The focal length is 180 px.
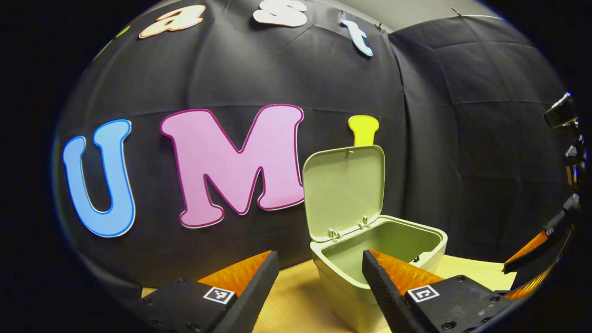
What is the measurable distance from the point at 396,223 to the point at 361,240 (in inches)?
3.40

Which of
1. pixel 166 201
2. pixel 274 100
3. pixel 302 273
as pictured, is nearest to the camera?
pixel 166 201

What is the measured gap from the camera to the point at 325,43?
415 mm

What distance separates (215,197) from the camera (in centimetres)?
33.6

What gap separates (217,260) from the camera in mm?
335

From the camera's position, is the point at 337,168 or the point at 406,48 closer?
the point at 337,168

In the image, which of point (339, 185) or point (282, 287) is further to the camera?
point (282, 287)

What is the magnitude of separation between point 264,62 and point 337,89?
22.3 centimetres

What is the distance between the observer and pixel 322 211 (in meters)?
0.284

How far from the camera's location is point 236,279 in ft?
0.285

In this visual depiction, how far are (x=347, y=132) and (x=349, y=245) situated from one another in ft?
1.112

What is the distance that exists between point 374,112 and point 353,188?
0.378m

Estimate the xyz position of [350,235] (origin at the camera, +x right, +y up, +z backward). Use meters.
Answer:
(0.104, -0.152, -0.310)

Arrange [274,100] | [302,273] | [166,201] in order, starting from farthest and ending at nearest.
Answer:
[302,273] → [274,100] → [166,201]

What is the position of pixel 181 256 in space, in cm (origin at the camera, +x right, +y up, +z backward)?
(-26.9, -22.3, -29.2)

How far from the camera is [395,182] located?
0.647m

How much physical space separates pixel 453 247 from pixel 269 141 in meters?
1.005

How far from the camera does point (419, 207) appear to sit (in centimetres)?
70.1

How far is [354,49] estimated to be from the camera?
0.477m

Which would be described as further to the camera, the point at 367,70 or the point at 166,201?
the point at 367,70

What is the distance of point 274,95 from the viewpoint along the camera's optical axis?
1.213 feet

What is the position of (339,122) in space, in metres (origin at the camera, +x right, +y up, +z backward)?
(0.117, 0.137, -0.463)

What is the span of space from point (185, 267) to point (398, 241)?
0.489m
